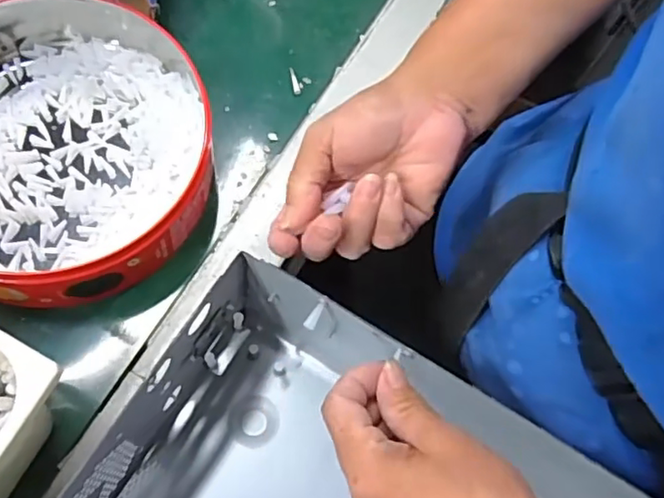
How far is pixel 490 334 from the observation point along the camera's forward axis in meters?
0.38

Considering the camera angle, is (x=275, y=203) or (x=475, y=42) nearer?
(x=475, y=42)

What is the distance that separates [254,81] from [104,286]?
224mm

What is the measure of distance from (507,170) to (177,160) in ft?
0.78

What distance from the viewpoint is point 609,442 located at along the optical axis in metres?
0.32

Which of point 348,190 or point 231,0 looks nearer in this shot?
point 348,190

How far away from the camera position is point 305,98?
1.745 ft

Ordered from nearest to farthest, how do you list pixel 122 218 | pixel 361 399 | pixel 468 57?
pixel 361 399 < pixel 468 57 < pixel 122 218

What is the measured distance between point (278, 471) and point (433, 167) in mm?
217

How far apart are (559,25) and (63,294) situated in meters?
0.34

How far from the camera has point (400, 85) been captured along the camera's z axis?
324 millimetres

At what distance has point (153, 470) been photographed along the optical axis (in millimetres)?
382

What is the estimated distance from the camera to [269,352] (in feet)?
1.38

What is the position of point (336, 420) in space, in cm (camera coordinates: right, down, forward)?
(0.0, 7.9, 28.4)

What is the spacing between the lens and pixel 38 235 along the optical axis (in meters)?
0.44

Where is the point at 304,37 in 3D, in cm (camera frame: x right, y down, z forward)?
(-2.8, -18.9, 55.3)

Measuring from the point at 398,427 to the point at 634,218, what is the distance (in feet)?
0.44

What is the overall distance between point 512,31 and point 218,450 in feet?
0.98

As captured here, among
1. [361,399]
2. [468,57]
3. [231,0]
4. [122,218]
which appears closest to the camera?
[361,399]

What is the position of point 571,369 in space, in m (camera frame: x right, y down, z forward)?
(0.118, 0.062, 0.332)

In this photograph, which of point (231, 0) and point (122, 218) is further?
point (231, 0)

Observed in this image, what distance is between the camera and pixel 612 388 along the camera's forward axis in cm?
31.4

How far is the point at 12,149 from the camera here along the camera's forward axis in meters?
0.46
